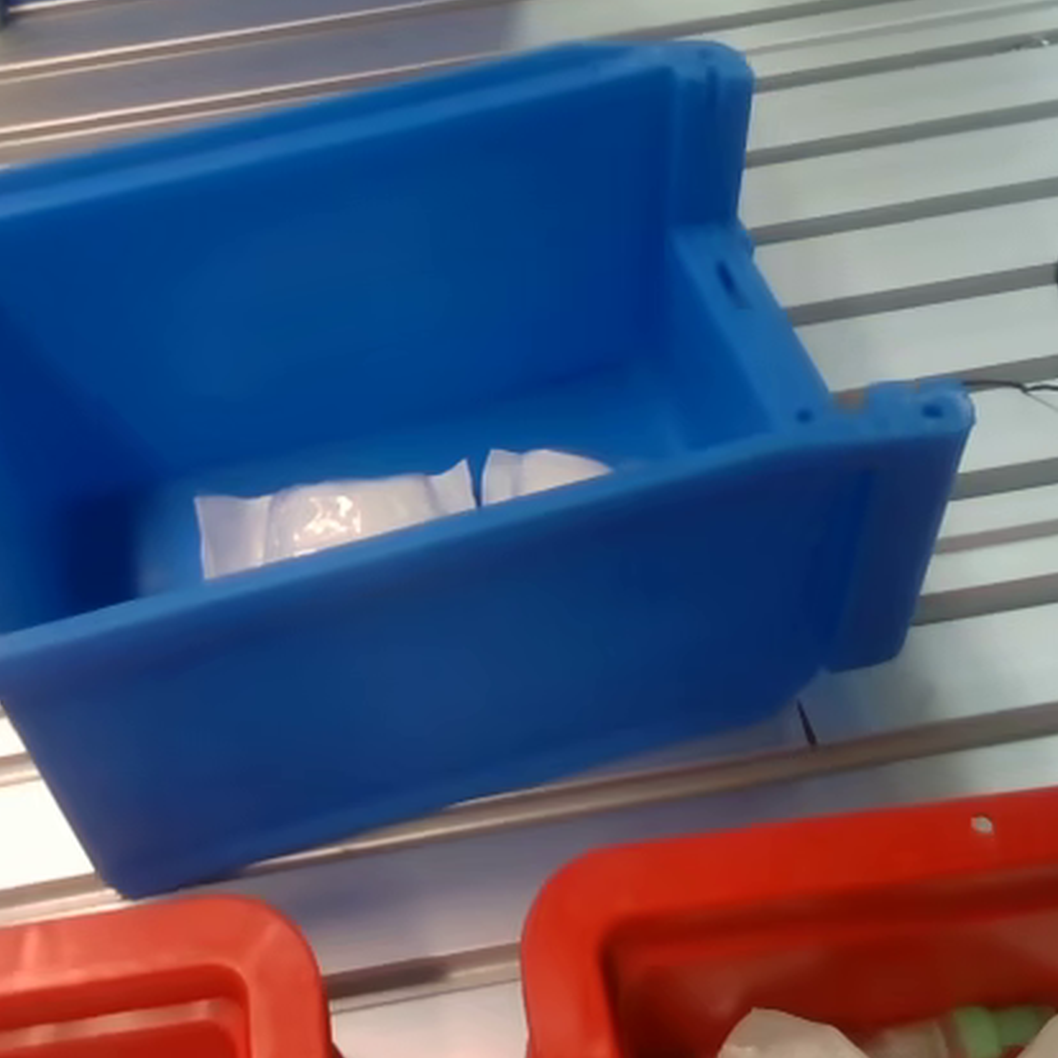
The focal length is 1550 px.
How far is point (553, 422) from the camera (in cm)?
49.7
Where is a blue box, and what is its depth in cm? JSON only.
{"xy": [420, 274], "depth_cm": 45.4}
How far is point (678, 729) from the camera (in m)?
0.419
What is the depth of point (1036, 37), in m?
0.601
